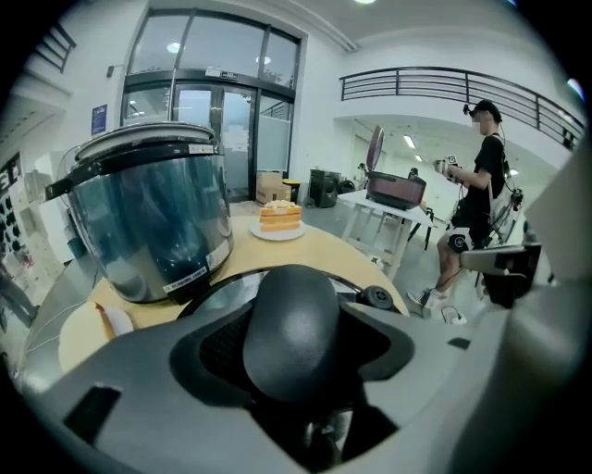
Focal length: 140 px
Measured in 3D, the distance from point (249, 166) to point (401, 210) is 3.0 m.
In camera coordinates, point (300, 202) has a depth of 3.4 m.
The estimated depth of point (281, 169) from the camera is 3.4 m.
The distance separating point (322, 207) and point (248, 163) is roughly 2.0 m.
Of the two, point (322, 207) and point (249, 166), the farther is point (322, 207).
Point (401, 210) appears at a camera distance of 0.7 m.
